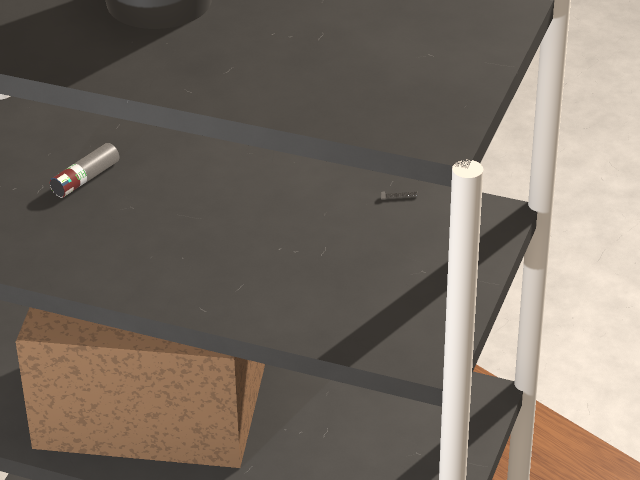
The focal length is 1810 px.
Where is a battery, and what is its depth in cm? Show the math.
Location: (84, 170)
Endpoints: (52, 190), (116, 149)
Size in pixels = sqrt((116 - 52)^2 + (190 - 149)^2) = 76 px
Actual size: about 5.2 cm
Depth = focal length * actual size / size in pixels = 1810 * 5.2 / 76 = 123.8 cm
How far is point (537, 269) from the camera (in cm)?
117.4
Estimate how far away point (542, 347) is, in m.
3.104
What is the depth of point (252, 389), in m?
1.214
